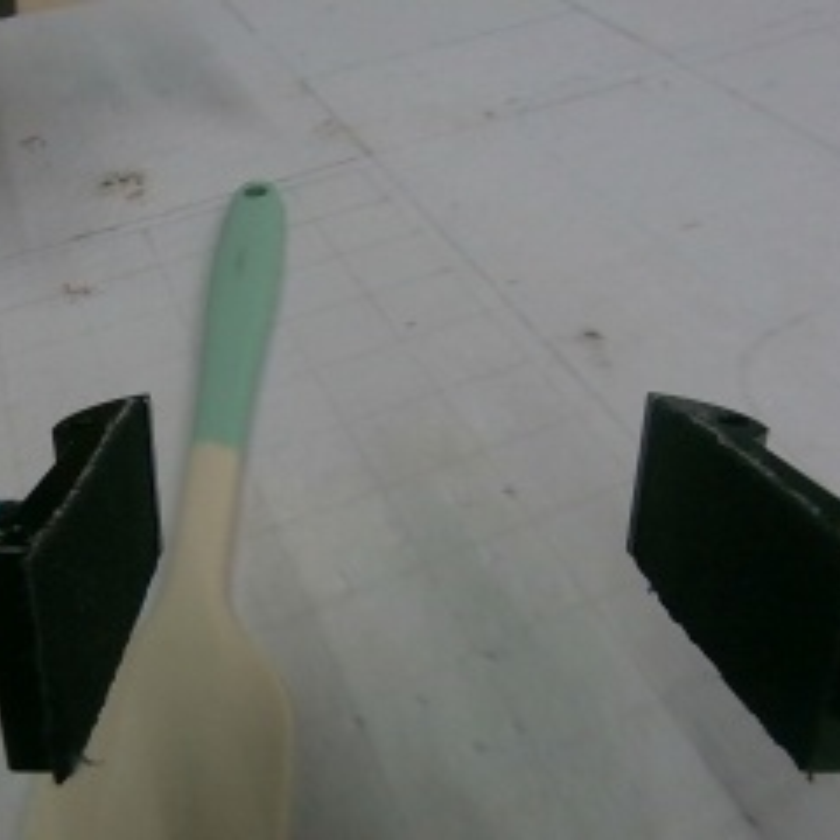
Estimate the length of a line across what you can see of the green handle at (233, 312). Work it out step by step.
Actual size: about 1.8 cm
Opposite edges: (208, 308), (273, 320)
Size in the image = sqrt((273 - 208)^2 + (320 - 308)^2) = 66 px
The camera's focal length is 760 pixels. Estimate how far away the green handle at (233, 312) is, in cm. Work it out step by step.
Depth = focal length * actual size / size in the image = 760 * 1.8 / 66 = 20.7 cm
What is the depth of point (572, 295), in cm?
19.7
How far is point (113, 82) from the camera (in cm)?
30.4
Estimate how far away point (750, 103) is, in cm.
25.6
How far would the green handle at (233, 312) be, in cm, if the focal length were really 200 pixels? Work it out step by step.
Depth = focal length * actual size / size in the image = 200 * 1.8 / 66 = 5.5 cm
